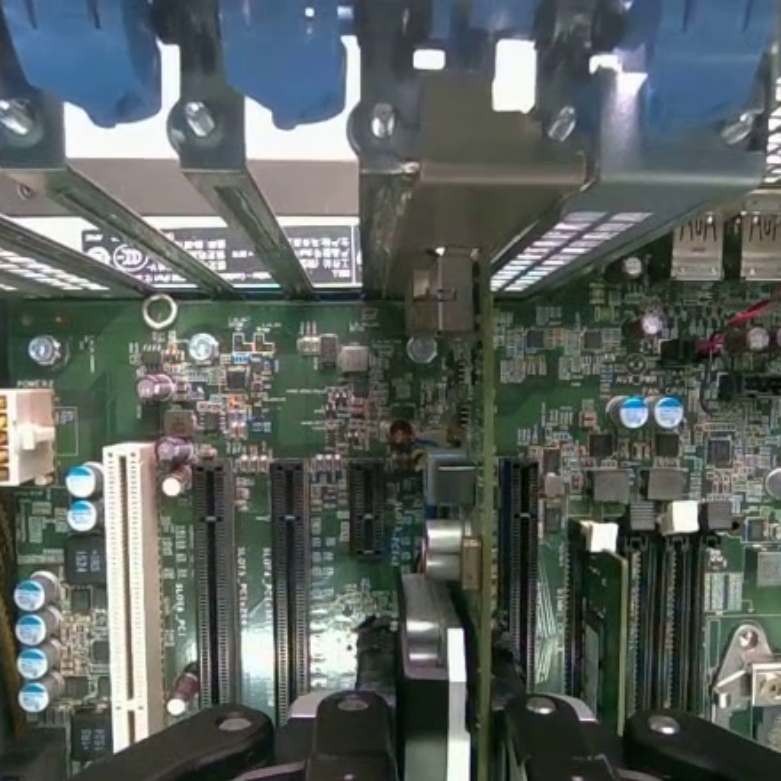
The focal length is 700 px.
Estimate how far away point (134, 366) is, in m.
0.186
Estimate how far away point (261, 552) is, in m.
0.190
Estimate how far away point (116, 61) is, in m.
0.067
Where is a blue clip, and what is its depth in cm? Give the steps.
Position in the image: (100, 61)
Opposite edges: (20, 63), (160, 63)
Size in pixels = 160 - 20 = 140 px
Physical size ≈ 1.3 cm
Distance from the camera = focal length × physical size / size in pixels = 700 × 1.3 / 140 = 6.5 cm
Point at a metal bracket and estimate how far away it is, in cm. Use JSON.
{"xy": [444, 233], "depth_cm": 11.1}
